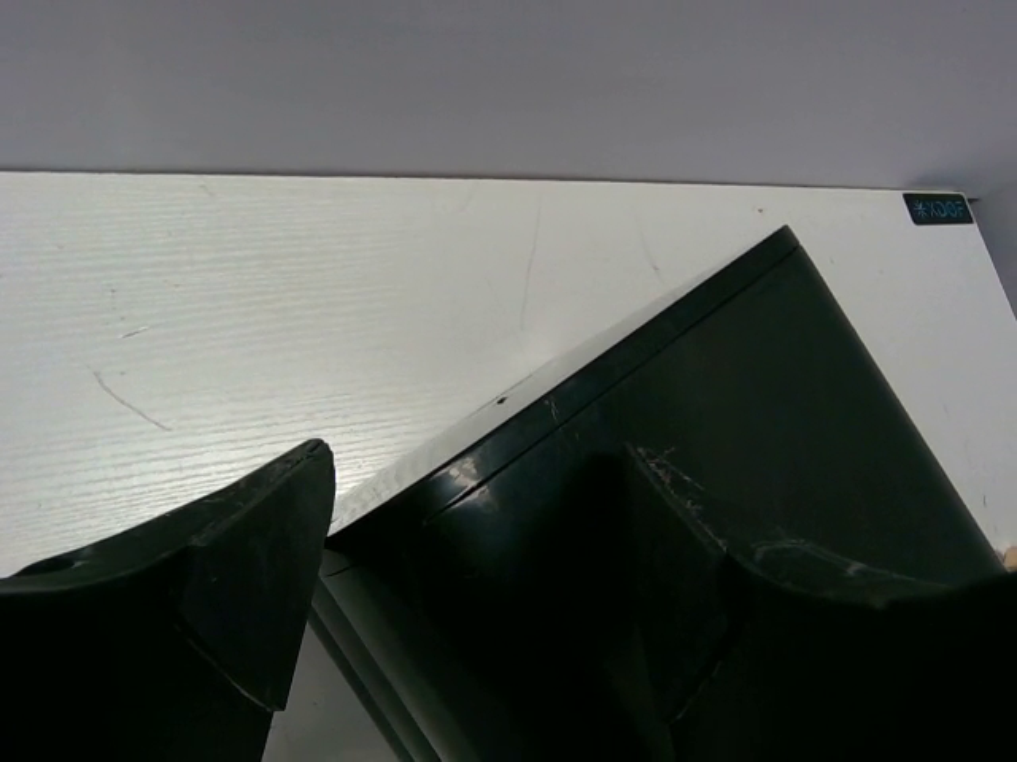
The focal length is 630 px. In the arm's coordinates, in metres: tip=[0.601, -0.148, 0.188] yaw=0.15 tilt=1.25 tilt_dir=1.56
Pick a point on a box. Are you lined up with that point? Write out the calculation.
Box: pixel (715, 413)
Where the gripper would land if it went straight down: (474, 457)
Gap right in the image ≈ 0.063 m
Gap up in the image ≈ 0.016 m
Image right, in the arm's axes = (cos(yaw), sin(yaw)) = (cos(0.15), sin(0.15)) = (0.989, 0.149)
Image up, in the arm's axes = (-sin(yaw), cos(yaw)) = (-0.149, 0.989)
Move = gap right · image right + gap up · image up = 0.063 · (0.989, 0.149) + 0.016 · (-0.149, 0.989) = (0.060, 0.025) m
Target = tip + move = (0.601, -0.148) + (0.060, 0.025) = (0.661, -0.123) m
Length of the move = √(0.060² + 0.025²) = 0.065 m
Lined up (within 0.02 m)? 0.065 ≥ 0.02, so no
